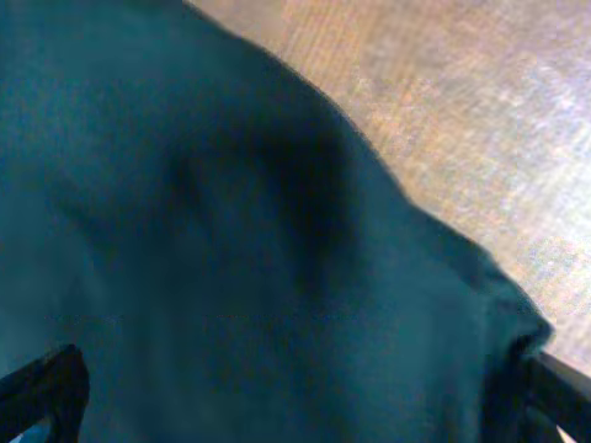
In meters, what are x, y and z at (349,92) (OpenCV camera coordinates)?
(0.015, -0.036, 0.114)

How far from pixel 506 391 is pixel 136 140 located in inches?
5.09

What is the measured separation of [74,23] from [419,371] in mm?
164

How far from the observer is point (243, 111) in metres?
0.122

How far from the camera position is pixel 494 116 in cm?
9.9

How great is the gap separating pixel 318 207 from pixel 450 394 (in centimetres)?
5.9

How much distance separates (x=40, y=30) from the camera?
0.148m

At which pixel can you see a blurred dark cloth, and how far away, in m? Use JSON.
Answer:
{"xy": [195, 246], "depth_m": 0.133}

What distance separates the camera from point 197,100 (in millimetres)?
127

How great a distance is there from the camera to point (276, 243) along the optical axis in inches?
4.76

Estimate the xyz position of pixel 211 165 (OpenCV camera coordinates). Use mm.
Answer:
(-27, -18, 127)

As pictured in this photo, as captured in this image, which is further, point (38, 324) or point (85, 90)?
point (38, 324)

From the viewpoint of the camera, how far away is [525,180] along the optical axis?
97mm

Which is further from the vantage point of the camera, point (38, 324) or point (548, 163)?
point (38, 324)

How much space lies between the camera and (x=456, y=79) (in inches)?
4.01

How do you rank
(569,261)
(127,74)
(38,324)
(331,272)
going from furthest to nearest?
(38,324), (127,74), (331,272), (569,261)

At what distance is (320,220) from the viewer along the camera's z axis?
11.5 centimetres
